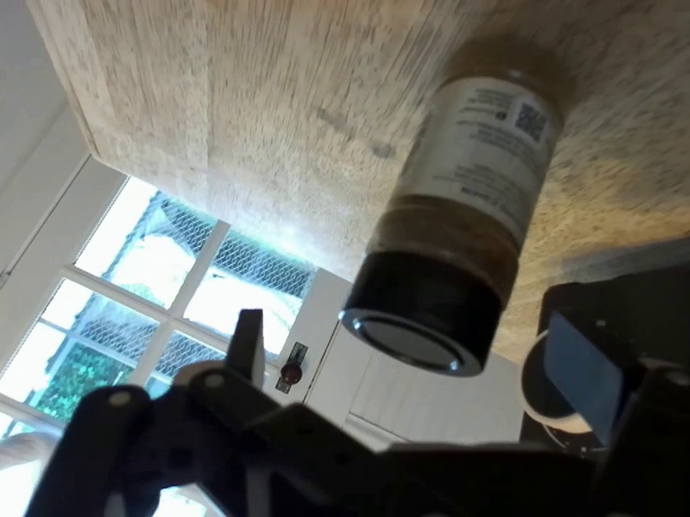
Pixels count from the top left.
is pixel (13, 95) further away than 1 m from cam Yep
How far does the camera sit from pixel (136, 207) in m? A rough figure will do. Looks like 1.80 m.
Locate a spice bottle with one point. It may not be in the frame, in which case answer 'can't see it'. (471, 159)
